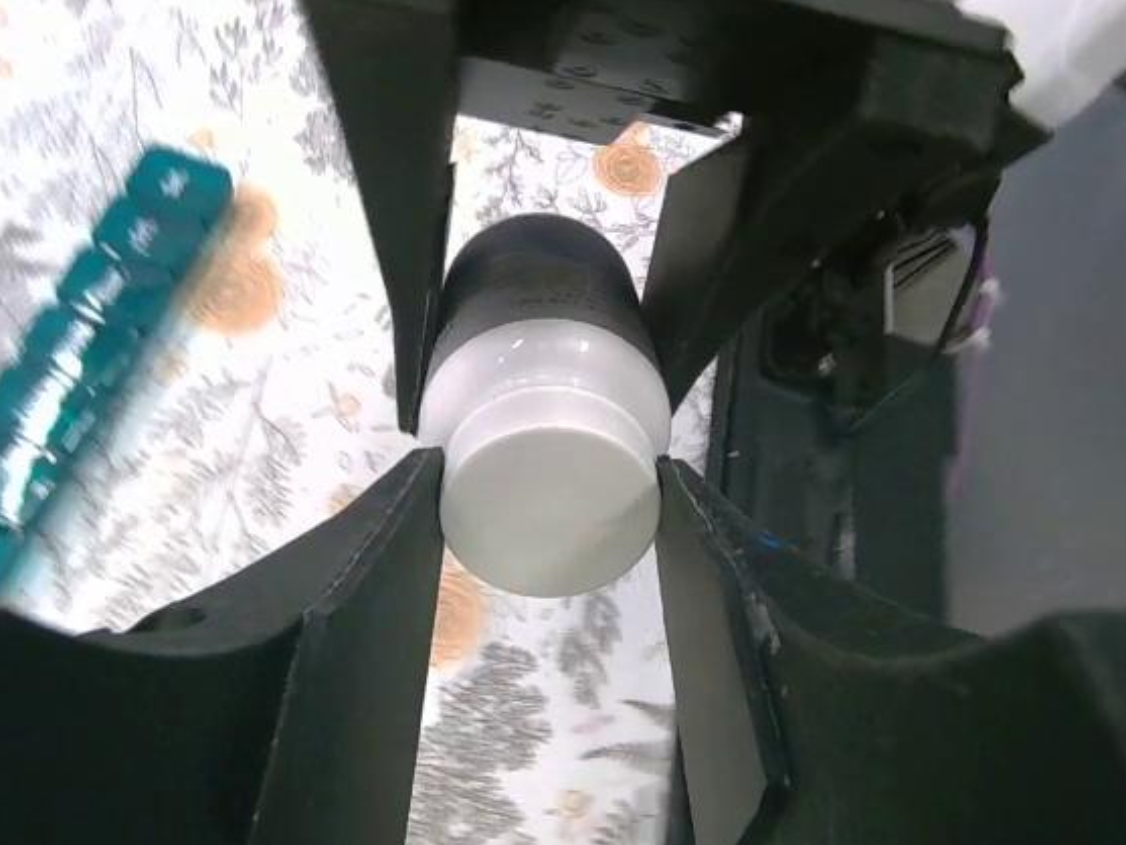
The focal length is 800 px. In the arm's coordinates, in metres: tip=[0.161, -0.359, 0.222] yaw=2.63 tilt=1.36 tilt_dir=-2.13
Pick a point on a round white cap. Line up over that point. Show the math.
Round white cap: at (548, 502)
Spot straight below the gripper: (551, 473)
Offset right in the picture: about -0.003 m
Offset up in the picture: about -0.010 m
Picture right, in the arm's axes = (cos(yaw), sin(yaw)) = (cos(2.63), sin(2.63)) = (-0.872, 0.490)
Picture up, in the arm's axes = (-sin(yaw), cos(yaw)) = (-0.490, -0.872)
Move = offset right * picture right + offset up * picture up = -0.003 * (-0.872, 0.490) + (-0.010) * (-0.490, -0.872) = (0.008, 0.007) m
Target = tip + move = (0.161, -0.359) + (0.008, 0.007) = (0.169, -0.352) m
Length of the move = sqrt(0.008^2 + 0.007^2) = 0.011 m
Lined up to begin with (within 0.02 m)? 0.011 < 0.02, so yes
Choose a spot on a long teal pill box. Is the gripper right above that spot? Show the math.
Long teal pill box: at (1, 472)
Spot straight below the gripper: (551, 473)
Offset right in the picture: about -0.173 m
Offset up in the picture: about 0.049 m
Picture right, in the arm's axes = (cos(yaw), sin(yaw)) = (cos(2.63), sin(2.63)) = (-0.872, 0.490)
Picture up, in the arm's axes = (-sin(yaw), cos(yaw)) = (-0.490, -0.872)
Move = offset right * picture right + offset up * picture up = -0.173 * (-0.872, 0.490) + 0.049 * (-0.490, -0.872) = (0.127, -0.127) m
Target = tip + move = (0.161, -0.359) + (0.127, -0.127) = (0.288, -0.486) m
Length of the move = sqrt(0.127^2 + (-0.127)^2) = 0.180 m
Lined up (within 0.02 m)? 0.180 >= 0.02, so no
